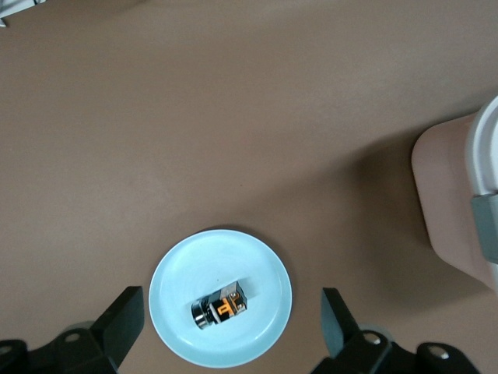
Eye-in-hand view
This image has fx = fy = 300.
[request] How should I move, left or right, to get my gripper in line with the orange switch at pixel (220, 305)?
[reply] left
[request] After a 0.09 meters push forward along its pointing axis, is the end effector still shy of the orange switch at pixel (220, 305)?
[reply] Yes
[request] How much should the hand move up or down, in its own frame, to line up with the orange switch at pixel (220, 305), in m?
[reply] down 0.098
